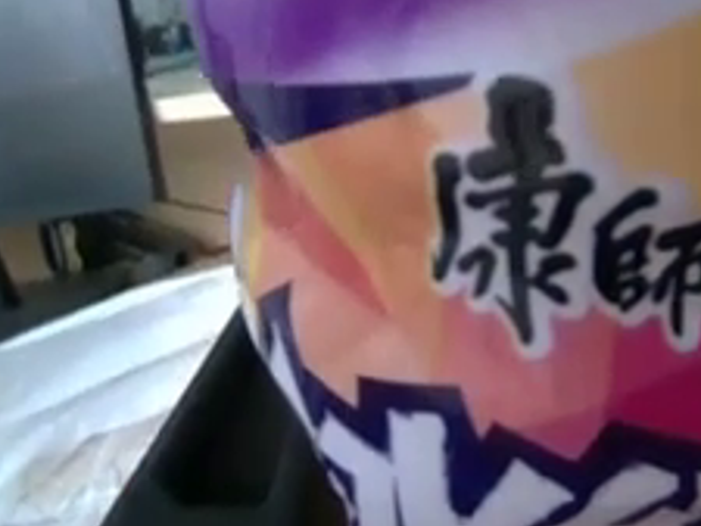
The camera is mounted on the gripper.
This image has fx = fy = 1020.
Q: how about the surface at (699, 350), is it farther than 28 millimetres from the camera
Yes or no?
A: yes
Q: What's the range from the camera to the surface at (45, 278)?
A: Maybe 106.2 centimetres.
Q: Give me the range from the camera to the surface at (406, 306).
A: It's roughly 6.1 centimetres from the lens.
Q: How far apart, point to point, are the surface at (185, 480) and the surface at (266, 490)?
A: Best guess: 0.7 centimetres.
